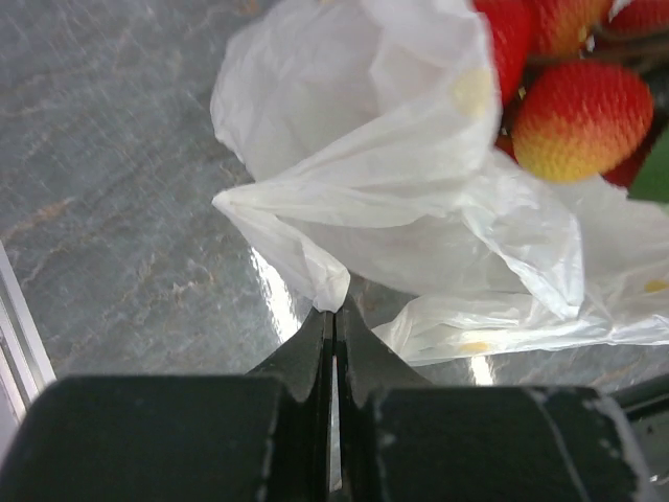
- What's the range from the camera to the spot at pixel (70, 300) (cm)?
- 35.1 centimeters.
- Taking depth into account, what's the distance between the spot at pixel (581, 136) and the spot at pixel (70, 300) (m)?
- 0.390 meters.
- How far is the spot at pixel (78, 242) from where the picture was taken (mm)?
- 348 millimeters.
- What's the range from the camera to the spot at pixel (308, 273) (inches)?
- 5.0 inches.
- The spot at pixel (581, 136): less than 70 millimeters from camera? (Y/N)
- N.
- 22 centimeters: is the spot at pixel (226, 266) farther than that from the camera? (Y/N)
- Y.
